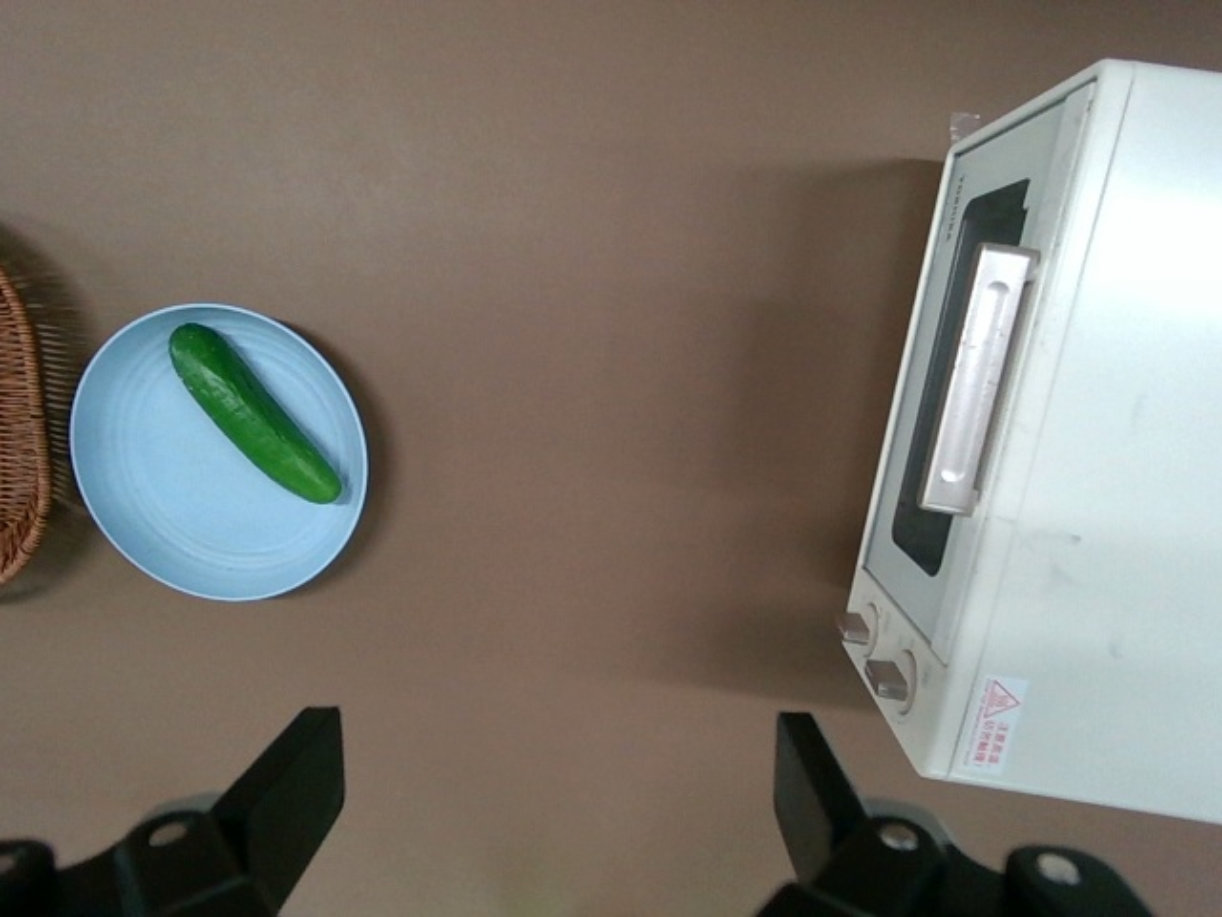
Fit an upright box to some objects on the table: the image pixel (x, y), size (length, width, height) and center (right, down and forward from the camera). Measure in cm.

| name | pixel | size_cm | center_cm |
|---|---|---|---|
| light blue plate | [157, 478] | [22.4, 21.9, 1.8] | [-29.8, -0.1, 56.7] |

